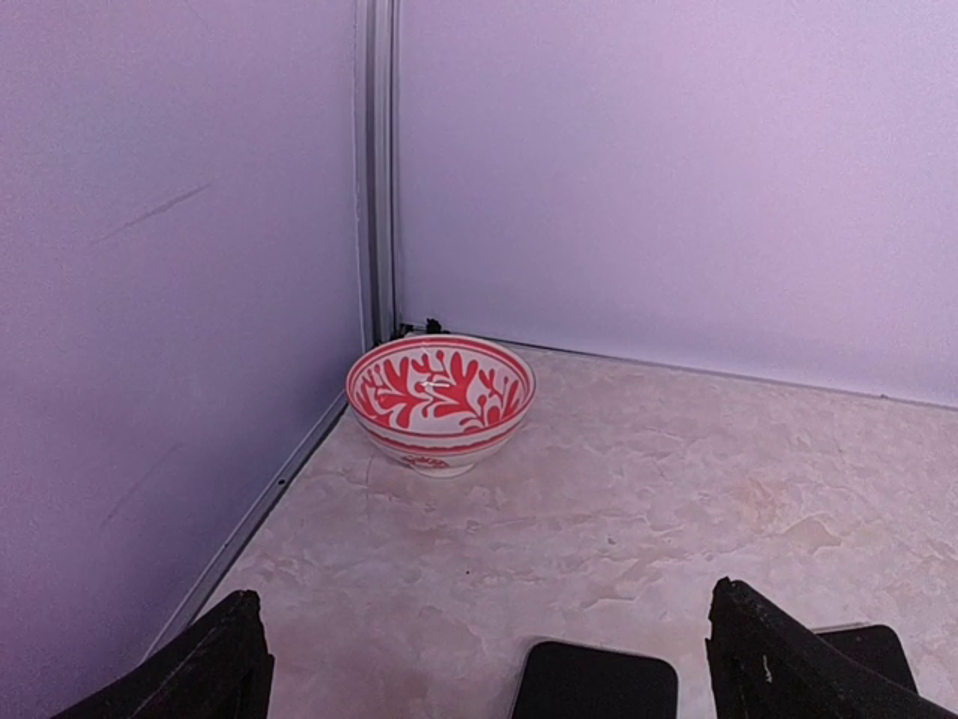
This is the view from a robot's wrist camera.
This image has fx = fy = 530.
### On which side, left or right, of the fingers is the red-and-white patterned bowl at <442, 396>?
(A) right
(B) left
(B) left

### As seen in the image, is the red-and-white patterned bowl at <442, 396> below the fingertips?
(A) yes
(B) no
(B) no

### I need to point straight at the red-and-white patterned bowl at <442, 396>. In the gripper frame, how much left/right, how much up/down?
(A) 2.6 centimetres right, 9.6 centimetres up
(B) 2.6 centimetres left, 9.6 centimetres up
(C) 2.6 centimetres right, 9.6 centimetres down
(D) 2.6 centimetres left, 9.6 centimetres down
(D) 2.6 centimetres left, 9.6 centimetres down

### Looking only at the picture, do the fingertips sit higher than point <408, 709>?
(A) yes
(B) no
(A) yes

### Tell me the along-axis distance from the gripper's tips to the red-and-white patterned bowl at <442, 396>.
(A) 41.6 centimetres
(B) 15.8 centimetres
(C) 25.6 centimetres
(C) 25.6 centimetres

